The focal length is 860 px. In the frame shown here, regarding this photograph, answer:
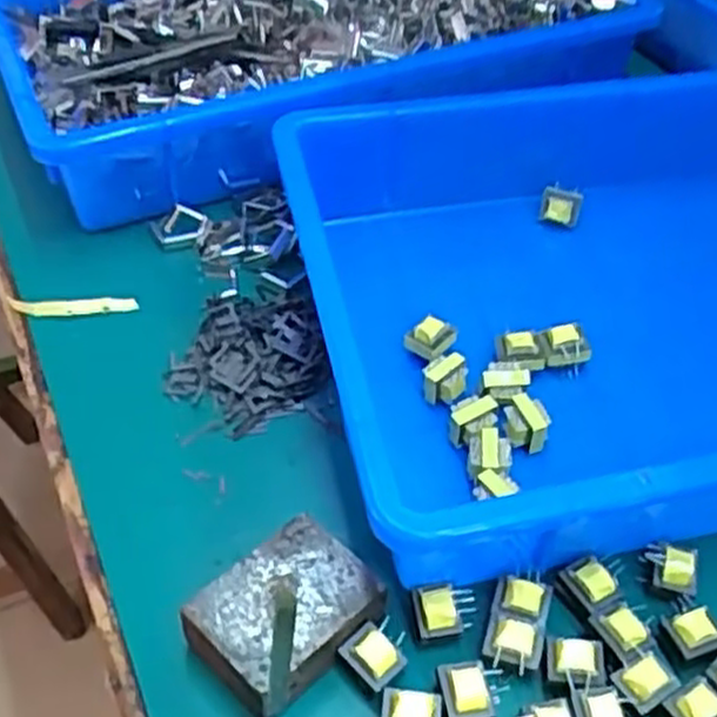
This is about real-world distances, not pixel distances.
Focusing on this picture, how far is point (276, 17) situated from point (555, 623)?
421 millimetres

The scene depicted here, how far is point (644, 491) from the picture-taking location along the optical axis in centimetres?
27.3

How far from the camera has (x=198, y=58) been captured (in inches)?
19.06

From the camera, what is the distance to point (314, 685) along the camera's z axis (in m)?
0.292

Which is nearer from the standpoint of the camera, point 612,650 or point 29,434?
point 612,650

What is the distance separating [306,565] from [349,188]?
0.216 meters

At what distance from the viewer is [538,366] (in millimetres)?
378

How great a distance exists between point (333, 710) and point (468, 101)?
0.288 m

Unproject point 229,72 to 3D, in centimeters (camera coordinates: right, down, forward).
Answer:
(-6.9, -15.4, 47.3)

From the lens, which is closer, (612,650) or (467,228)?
(612,650)

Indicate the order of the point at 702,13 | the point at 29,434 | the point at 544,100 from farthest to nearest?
the point at 29,434 → the point at 702,13 → the point at 544,100

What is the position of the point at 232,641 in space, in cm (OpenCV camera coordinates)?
(-4.1, 9.1, 27.7)

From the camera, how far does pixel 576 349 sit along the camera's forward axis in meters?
0.374

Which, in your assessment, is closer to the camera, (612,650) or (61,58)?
(612,650)

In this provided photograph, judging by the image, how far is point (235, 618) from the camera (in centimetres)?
28.1

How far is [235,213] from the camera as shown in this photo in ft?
1.492

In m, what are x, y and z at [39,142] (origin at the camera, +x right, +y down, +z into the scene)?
(-0.147, -0.099, 0.404)

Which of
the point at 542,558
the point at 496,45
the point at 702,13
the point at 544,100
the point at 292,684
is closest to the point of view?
the point at 292,684

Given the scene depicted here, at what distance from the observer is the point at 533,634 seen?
0.290 m

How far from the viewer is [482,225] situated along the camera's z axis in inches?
17.99

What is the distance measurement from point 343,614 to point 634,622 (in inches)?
3.92

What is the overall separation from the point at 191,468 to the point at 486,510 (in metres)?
0.141

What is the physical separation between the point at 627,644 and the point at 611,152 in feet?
0.855
